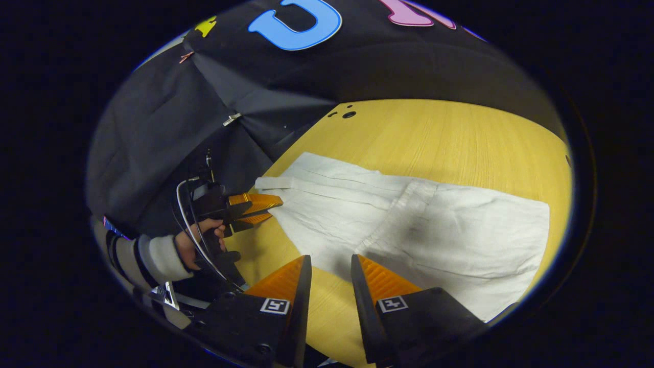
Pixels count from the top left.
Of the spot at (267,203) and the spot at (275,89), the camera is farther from the spot at (275,89).
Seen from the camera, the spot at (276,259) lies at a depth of 29.8 cm.
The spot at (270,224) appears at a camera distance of 37.0 cm.
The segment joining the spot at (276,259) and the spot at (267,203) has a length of 14.4 cm.
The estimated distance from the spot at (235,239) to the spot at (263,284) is 39.5 cm.
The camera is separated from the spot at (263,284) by 9.2 cm.
